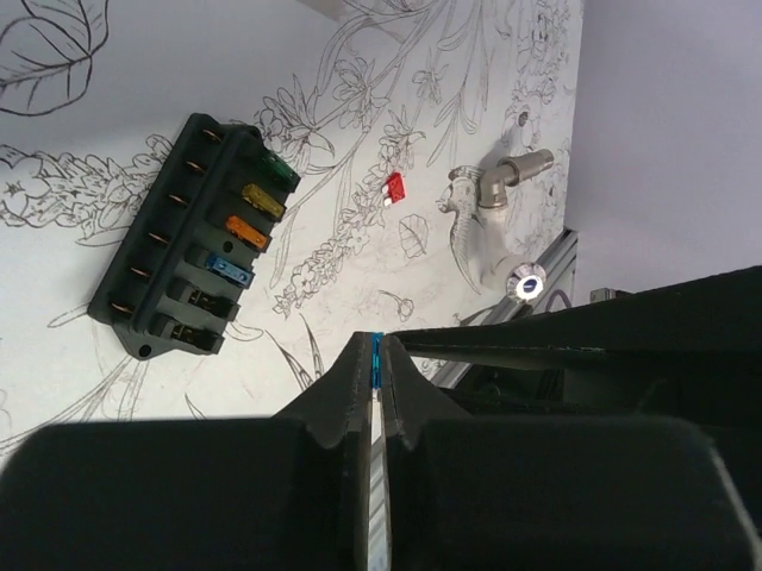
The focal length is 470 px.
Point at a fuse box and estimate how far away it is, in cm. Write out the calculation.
Pixel: (191, 244)
Endpoints: (138, 212), (254, 273)
Size in the image = √((254 - 138)² + (273 - 212)²) = 131 px
True size ≈ 5.1 cm
Distance from the camera = focal length × true size / size in the image = 470 × 5.1 / 131 = 18.3 cm
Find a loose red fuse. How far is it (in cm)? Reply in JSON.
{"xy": [394, 187], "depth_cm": 32.0}
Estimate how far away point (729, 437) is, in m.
0.110
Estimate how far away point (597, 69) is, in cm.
58.9
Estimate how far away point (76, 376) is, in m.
0.184
